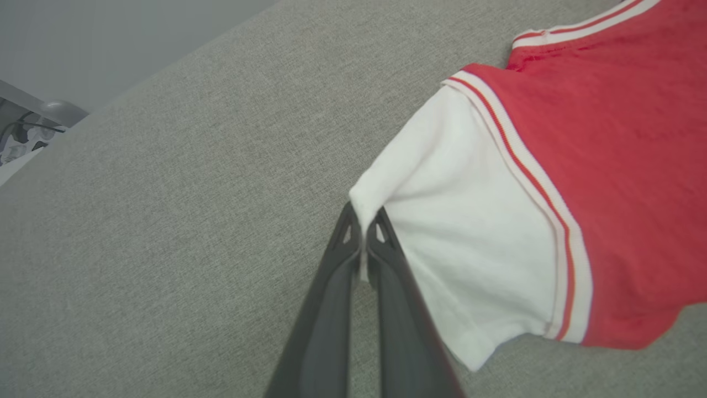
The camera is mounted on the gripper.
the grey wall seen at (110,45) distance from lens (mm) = 380
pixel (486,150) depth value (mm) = 153
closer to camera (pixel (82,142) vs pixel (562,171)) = pixel (562,171)
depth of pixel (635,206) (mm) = 141
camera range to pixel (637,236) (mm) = 135
